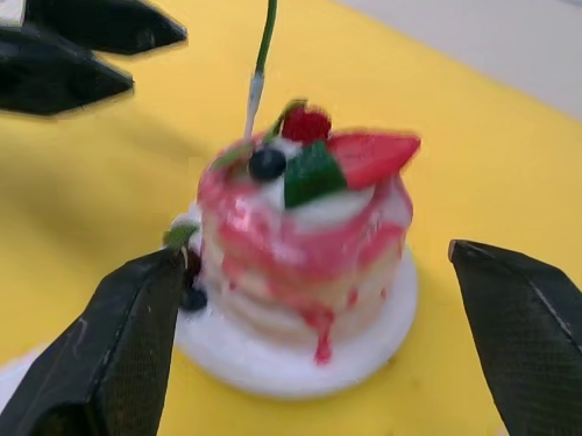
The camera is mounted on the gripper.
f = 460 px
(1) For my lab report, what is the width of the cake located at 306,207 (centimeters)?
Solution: roughly 8.5 cm
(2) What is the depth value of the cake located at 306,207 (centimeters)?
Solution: roughly 16.4 cm
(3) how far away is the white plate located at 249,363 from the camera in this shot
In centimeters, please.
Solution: roughly 18.7 cm
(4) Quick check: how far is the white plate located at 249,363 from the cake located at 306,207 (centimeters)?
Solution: roughly 7.1 cm
